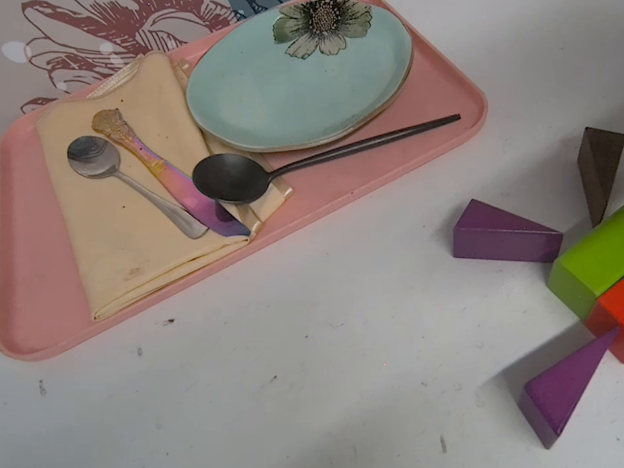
Is the point at (91, 184) or the point at (352, 280) the nearer one?
1) the point at (91, 184)
2) the point at (352, 280)
2) the point at (352, 280)
Tell me how far into the scene the point at (85, 259) sits, measured from the camera.
1) 4 inches
2) 3 inches
3) 8 inches
4) 13 inches
4) 13 inches
Measure the straight-line distance from the point at (91, 184) to the point at (460, 67).
1) 13 inches
2) 20 inches
1) 13 inches
Tell me how far into the scene the point at (555, 6) sits, measured from the camera.
1) 8 inches
2) 16 inches
3) 11 inches
2) 16 inches
